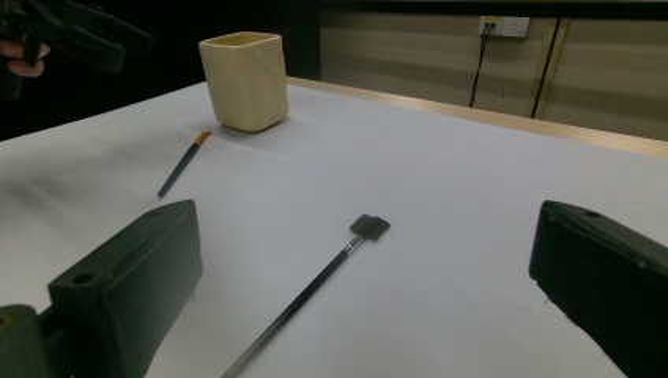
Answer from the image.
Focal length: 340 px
Prompt: Is the gold ferrule @ [202, 137] less than 30 cm out from the lens?
Response: no

Prompt: What distance separates the cream square cup @ [244, 77] from the camera? Round it.
Response: 41 cm

Prompt: Please tell me the depth of the surface at [202, 199] as seen from the camera. Round it.
Response: 33 cm

Prompt: Which is nearer in depth, the surface at [382, 336] or the surface at [534, 95]?
Response: the surface at [382, 336]

Prompt: does the surface at [207, 301] sit further than 30 cm away from the lens
Response: no

Prompt: Could you estimate how far the surface at [142, 126] is from the camera? Round it.
Response: 49 cm

